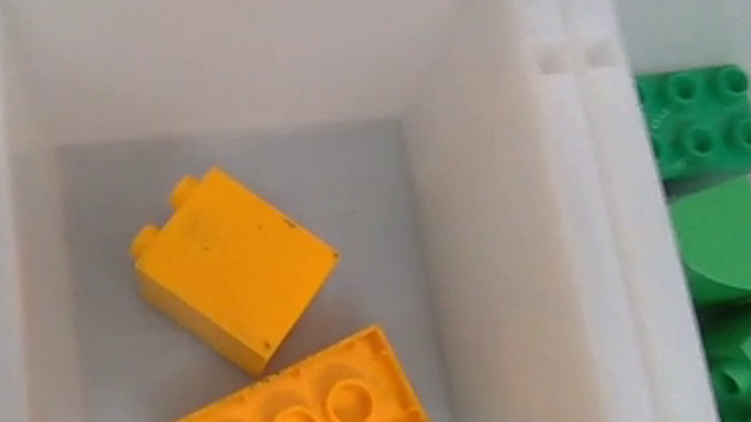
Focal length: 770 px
is the orange-yellow brick at column 230, row 269 over 5 centimetres wide

nope

From the camera's point of view, is the green brick at column 700, row 118 or the orange-yellow brick at column 230, row 269 farther away?

the green brick

Distance of the orange lego brick at column 351, row 387 from the lens? (in cm) Spell it out.

twenty centimetres

Distance from the orange lego brick at column 351, row 387 to the green brick at column 700, row 118? (in cm) Spell it out.

twelve centimetres

